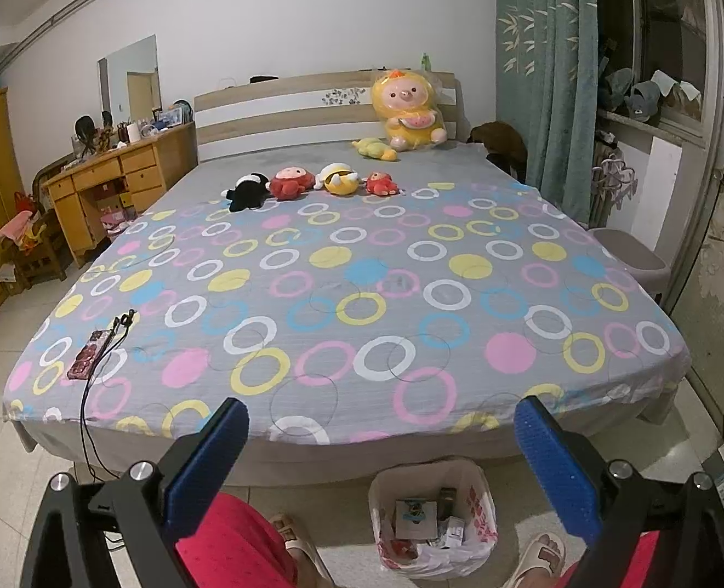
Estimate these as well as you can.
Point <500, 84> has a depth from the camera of 175 centimeters.
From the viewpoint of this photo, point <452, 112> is 192 centimeters away.
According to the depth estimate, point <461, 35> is 165 centimeters from the camera.
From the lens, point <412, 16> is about 160 centimeters away.
